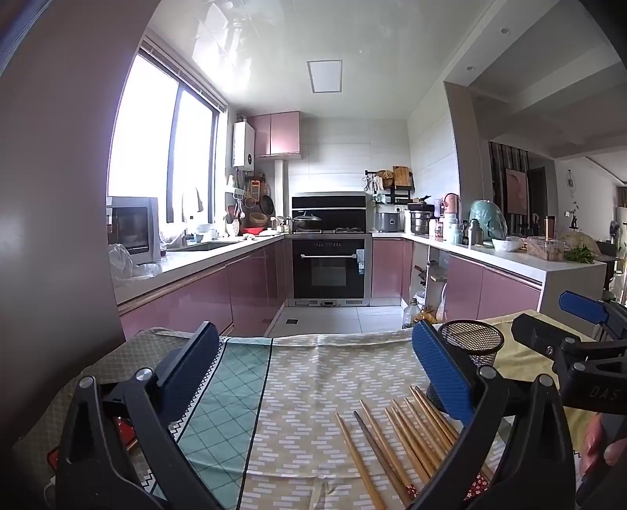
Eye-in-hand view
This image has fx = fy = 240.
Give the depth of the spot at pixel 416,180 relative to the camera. It's 266.4 cm away.
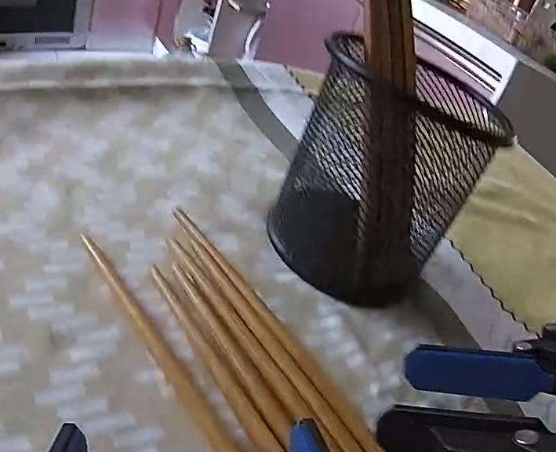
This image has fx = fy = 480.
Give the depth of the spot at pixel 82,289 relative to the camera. It's 17.0 cm away.
